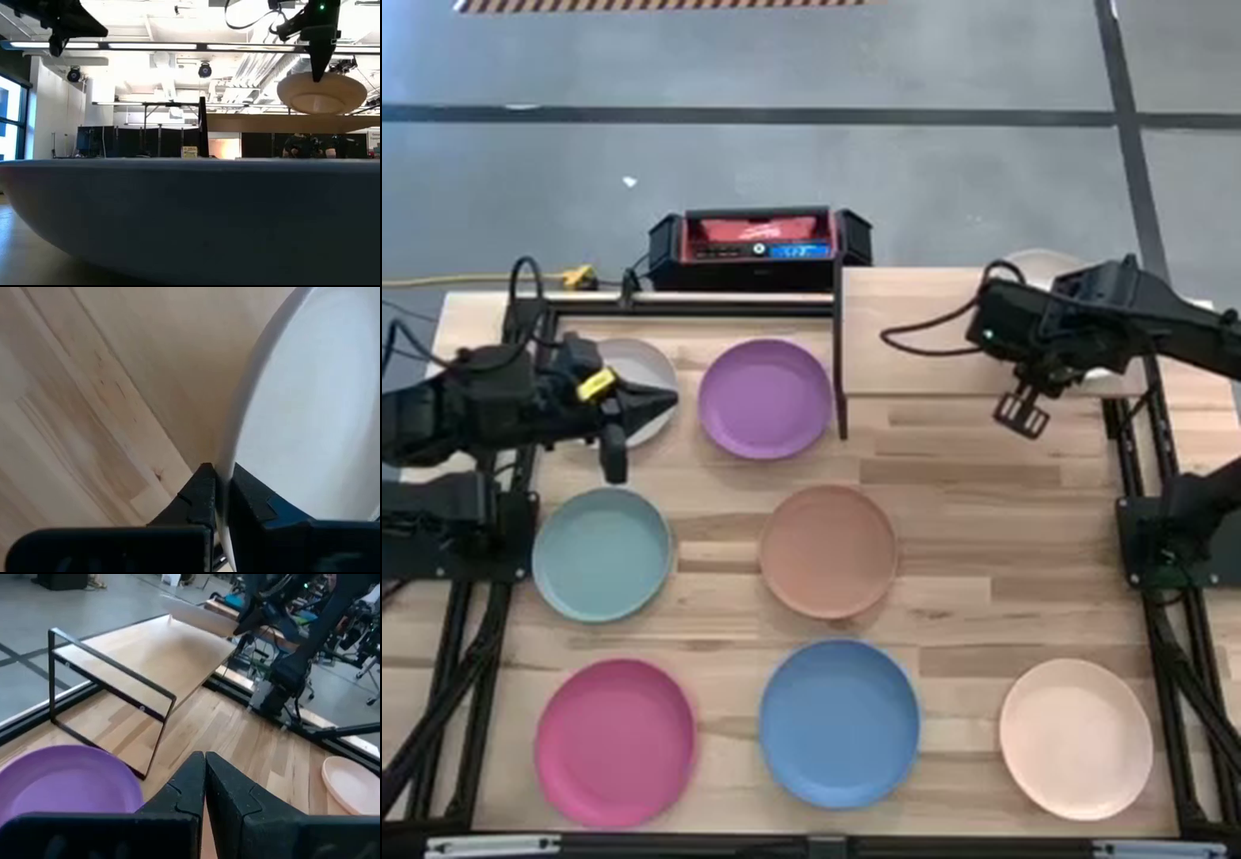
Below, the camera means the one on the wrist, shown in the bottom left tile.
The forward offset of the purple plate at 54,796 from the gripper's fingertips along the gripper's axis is 20.1 cm.
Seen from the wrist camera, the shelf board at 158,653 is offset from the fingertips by 5.7 cm left.
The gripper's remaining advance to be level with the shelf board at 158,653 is 38.8 cm.
